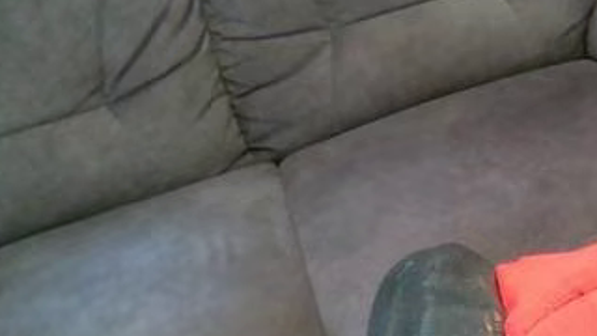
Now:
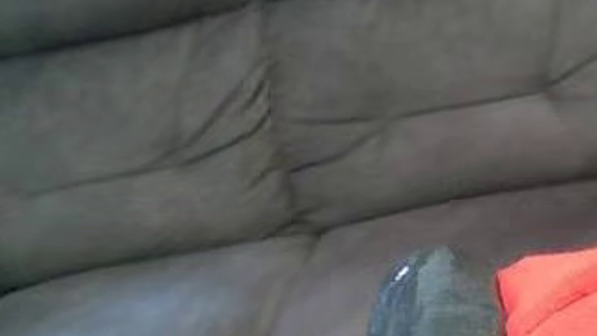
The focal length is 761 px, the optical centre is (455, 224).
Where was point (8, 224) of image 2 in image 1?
out of view
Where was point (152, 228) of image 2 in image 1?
[91, 179]
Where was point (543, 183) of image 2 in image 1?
[508, 74]
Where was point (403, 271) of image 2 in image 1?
moved
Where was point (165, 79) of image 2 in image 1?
[76, 5]
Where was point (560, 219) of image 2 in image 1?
[548, 99]
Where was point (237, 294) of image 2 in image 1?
[234, 224]
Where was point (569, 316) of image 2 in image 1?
on the gripper
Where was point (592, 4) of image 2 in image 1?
out of view
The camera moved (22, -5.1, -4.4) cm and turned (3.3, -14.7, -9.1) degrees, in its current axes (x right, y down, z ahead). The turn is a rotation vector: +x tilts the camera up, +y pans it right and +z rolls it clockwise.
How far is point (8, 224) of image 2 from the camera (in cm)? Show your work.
Match in image 1: out of view, so can't triangulate
Depth by eye: about 98.4 cm
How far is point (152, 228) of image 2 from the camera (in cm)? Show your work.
Match in image 1: (91, 179)
Lens distortion: small
With the camera's turn undone = (91, 179) rotated by (-3.3, 14.7, 9.1) degrees = (316, 187)
Shift in x = 316 - 152 = 164 px
Pixels from centre = 316 - 455 = -139 px
Depth = (focal length * move right - pixels from centre * move ahead) / shift = (761 * 22 - (-139) * (-4.4)) / 164 = (16742 - 611.6) / 164 = 16130.4 / 164 = 98.4 cm
